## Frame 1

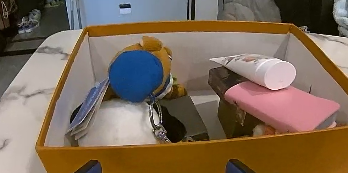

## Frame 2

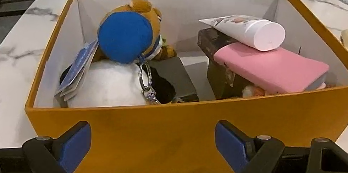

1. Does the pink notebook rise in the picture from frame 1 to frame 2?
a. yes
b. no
a
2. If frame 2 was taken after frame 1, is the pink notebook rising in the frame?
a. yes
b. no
a
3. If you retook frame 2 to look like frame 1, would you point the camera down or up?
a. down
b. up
b
